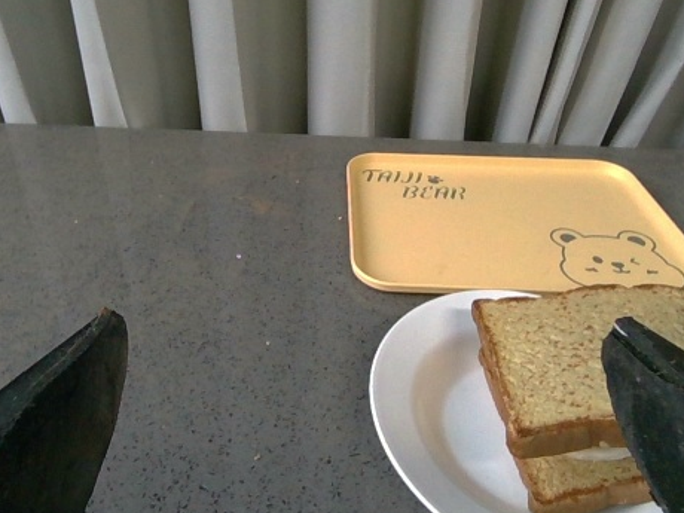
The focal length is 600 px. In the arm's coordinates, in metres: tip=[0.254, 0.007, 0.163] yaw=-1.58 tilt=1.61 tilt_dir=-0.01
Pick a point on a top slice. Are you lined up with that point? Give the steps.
Top slice: pixel (570, 347)
Where the gripper would land if lowered straight down: below the picture
Offset right in the picture ≈ 0.150 m
Offset up in the picture ≈ 0.186 m
Picture right, in the arm's axes = (cos(yaw), sin(yaw)) = (cos(-1.58), sin(-1.58)) = (-0.009, -1.000)
Picture up, in the arm's axes = (-sin(yaw), cos(yaw)) = (1.000, -0.009)
Move = offset right · picture right + offset up · picture up = 0.150 · (-0.009, -1.000) + 0.186 · (1.000, -0.009) = (0.185, -0.152) m
Goal = tip + move = (0.254, 0.007) + (0.185, -0.152) = (0.439, -0.145) m
Distance to move = √(0.185² + (-0.152)²) = 0.239 m
Lined up (within 0.02 m)? 0.239 ≥ 0.02, so no
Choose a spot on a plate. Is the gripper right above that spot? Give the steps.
Plate: pixel (427, 415)
Where the gripper would land if lowered straight down: below the picture
Offset right in the picture ≈ 0.073 m
Offset up in the picture ≈ 0.186 m
Picture right, in the arm's axes = (cos(yaw), sin(yaw)) = (cos(-1.58), sin(-1.58)) = (-0.009, -1.000)
Picture up, in the arm's axes = (-sin(yaw), cos(yaw)) = (1.000, -0.009)
Move = offset right · picture right + offset up · picture up = 0.073 · (-0.009, -1.000) + 0.186 · (1.000, -0.009) = (0.185, -0.075) m
Goal = tip + move = (0.254, 0.007) + (0.185, -0.075) = (0.439, -0.068) m
Distance to move = √(0.185² + (-0.075)²) = 0.200 m
Lined up (within 0.02 m)? 0.200 ≥ 0.02, so no
